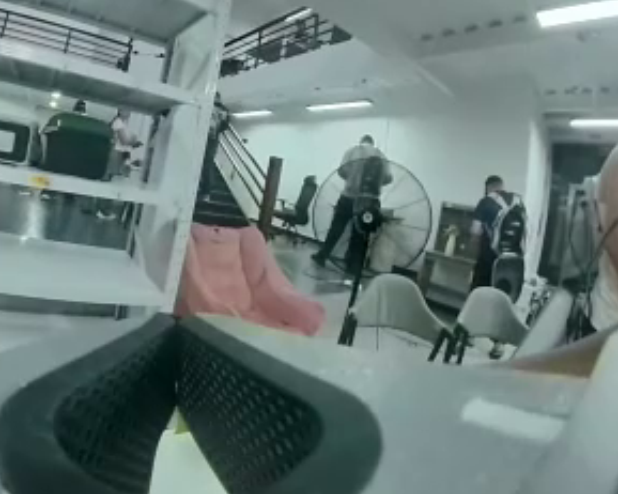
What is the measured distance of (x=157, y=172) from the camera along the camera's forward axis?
154.0cm

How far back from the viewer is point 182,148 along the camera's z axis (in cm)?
145.4

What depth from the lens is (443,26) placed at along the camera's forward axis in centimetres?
288.5

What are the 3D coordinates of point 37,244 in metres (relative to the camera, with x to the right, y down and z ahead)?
(-1.276, 0.065, 1.211)

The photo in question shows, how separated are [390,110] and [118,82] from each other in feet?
15.154

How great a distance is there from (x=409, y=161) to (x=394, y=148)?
12.03 inches

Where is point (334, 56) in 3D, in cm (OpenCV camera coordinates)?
(51.4, -255.9, 415.3)

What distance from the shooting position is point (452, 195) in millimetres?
4388

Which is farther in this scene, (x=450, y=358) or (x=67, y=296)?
(x=450, y=358)

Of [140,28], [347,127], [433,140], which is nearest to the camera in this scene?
[140,28]

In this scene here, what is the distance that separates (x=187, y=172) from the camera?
1.417 m

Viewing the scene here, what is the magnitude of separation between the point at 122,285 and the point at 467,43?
3.643 m

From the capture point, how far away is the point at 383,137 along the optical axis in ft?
16.131

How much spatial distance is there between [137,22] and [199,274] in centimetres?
135.5

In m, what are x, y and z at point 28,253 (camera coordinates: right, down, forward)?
(-1.213, 0.105, 1.102)

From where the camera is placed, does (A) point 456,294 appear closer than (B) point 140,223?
No

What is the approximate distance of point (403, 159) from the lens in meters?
4.769

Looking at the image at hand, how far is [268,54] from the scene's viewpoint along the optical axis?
5.461 m

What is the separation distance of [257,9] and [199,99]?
489.8 cm

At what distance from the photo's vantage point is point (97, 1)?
36.88 inches

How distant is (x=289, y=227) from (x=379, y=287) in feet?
12.684

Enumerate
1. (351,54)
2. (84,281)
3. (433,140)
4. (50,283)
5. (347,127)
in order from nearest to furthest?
(50,283)
(84,281)
(351,54)
(433,140)
(347,127)
